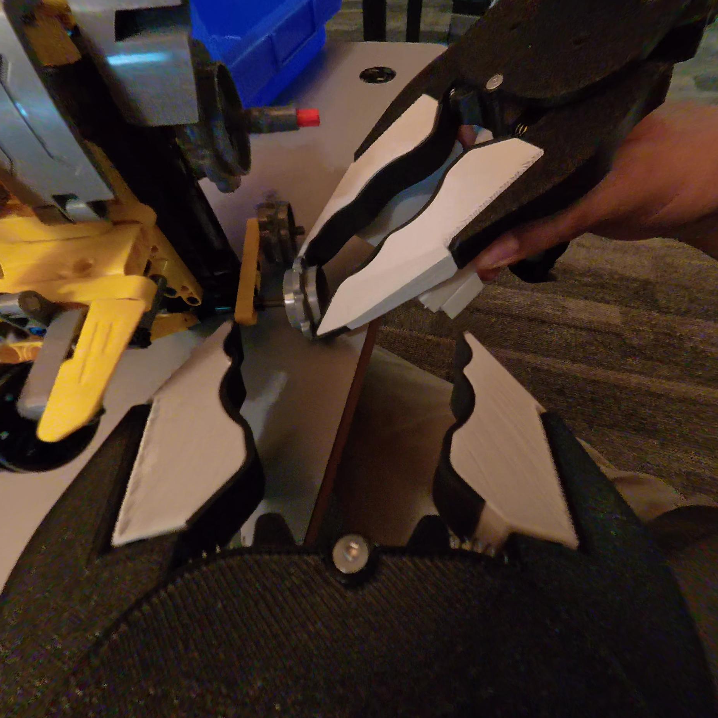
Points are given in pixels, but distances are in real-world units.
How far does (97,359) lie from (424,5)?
3.517 m

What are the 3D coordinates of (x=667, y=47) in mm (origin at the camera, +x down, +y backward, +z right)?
(-94, -94, 93)

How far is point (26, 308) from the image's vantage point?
0.074 m

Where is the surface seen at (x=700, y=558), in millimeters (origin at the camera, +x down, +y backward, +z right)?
(77, -123, 133)

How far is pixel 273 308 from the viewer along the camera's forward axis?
0.173 meters

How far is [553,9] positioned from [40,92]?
0.507ft

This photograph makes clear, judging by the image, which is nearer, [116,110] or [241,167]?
[116,110]

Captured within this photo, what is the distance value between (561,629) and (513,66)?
158 millimetres

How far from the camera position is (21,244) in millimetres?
88

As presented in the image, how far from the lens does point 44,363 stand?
0.241 ft

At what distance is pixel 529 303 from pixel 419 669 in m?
1.167

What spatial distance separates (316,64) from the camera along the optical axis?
0.315 m

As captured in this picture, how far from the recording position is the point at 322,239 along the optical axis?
14.8 centimetres

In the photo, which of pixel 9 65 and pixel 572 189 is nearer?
pixel 9 65

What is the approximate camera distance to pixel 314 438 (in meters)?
0.138

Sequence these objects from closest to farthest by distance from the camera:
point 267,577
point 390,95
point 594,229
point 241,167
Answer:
point 267,577 → point 241,167 → point 594,229 → point 390,95

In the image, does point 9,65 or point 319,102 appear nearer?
point 9,65

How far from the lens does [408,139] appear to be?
0.133 meters

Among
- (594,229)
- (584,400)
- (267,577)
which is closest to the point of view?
(267,577)

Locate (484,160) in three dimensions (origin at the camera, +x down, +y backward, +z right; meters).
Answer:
(-0.070, -0.110, 0.044)

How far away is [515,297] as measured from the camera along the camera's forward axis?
3.467 ft

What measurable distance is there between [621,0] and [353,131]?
0.642 feet
